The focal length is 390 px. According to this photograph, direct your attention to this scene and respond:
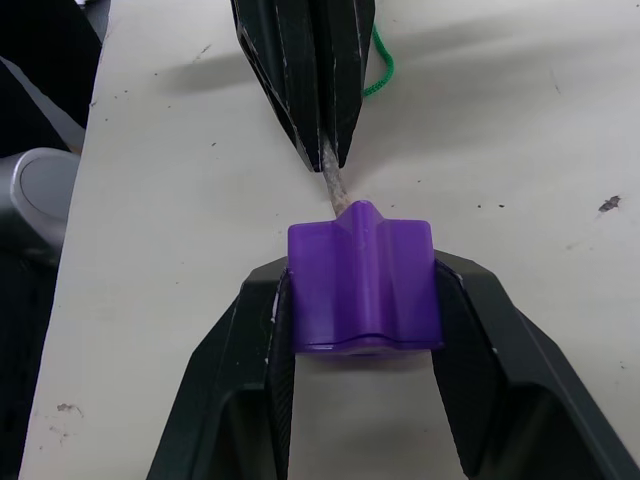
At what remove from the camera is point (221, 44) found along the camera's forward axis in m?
0.16

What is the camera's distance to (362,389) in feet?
0.31

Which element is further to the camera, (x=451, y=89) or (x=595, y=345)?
(x=451, y=89)

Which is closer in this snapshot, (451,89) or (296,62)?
(296,62)

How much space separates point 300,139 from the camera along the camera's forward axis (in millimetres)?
99

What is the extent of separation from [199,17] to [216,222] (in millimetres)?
109

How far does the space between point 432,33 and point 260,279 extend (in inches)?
4.83

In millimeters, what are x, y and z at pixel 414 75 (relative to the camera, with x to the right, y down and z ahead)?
(34, -57, 139)

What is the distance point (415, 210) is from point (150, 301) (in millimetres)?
80

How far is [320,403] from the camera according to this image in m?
0.09

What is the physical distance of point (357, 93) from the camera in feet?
0.33

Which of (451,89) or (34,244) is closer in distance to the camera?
(451,89)

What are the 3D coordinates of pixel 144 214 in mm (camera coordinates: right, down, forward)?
(-56, -7, 125)

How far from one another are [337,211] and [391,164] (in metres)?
0.03

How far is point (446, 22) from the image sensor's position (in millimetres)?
150

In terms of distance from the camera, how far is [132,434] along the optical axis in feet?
0.31

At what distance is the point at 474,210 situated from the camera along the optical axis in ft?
0.37
